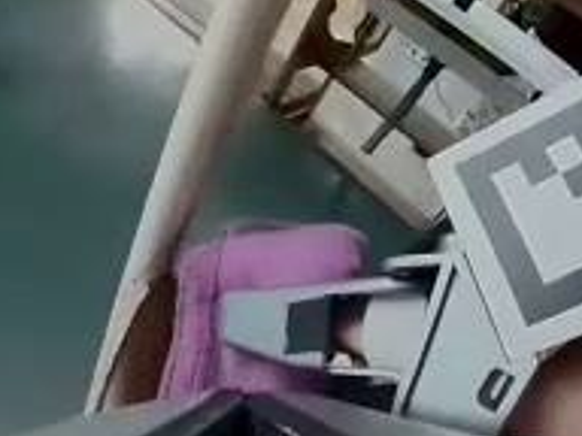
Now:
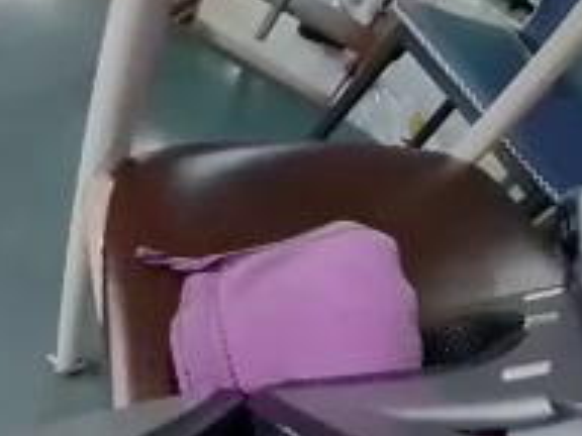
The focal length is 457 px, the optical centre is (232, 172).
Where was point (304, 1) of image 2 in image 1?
[420, 121]
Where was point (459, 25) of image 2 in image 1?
hidden
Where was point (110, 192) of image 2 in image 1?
[141, 301]
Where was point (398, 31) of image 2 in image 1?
hidden
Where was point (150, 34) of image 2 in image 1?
[197, 175]
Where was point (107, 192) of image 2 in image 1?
[139, 300]
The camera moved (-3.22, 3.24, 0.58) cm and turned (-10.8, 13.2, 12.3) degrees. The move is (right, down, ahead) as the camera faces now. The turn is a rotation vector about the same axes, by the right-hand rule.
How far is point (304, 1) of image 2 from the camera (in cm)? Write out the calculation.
Match in image 1: (420, 121)
Lens distortion: too large to triangulate
Depth ≈ 123.1 cm
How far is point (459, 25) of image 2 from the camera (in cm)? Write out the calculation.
Match in image 1: hidden, so can't triangulate
Depth ≈ 64.0 cm
